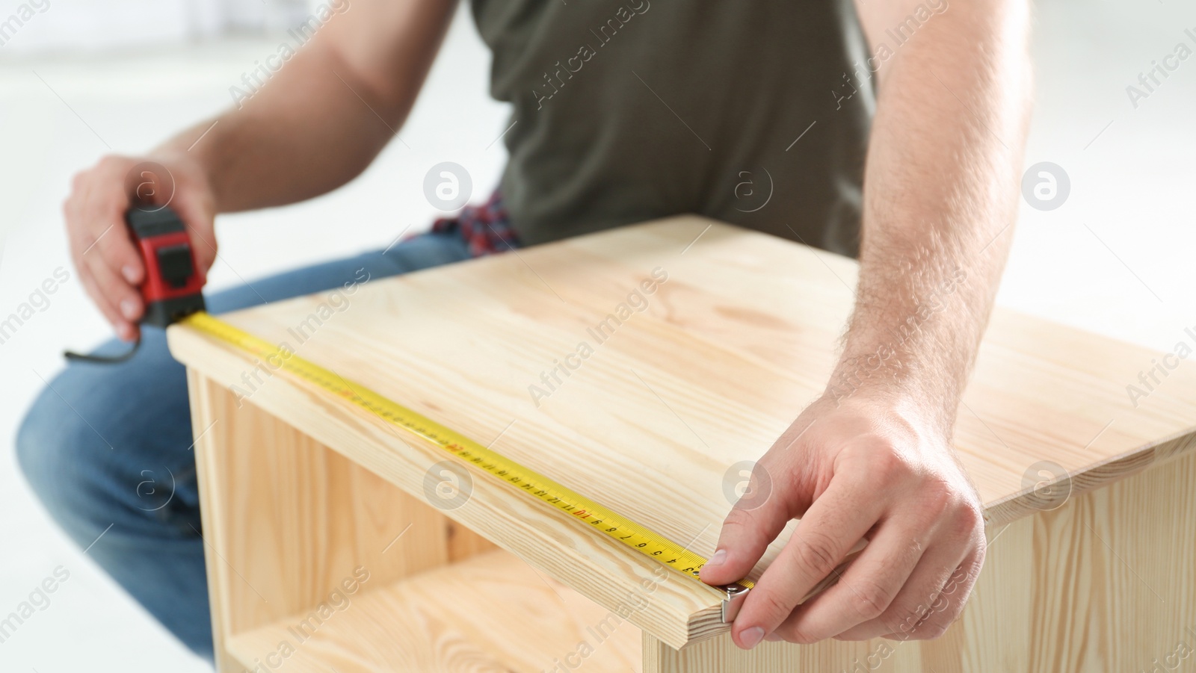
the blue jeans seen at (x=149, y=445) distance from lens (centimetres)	110.7
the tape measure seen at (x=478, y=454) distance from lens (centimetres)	80.7
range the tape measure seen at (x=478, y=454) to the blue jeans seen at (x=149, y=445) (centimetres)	38.8
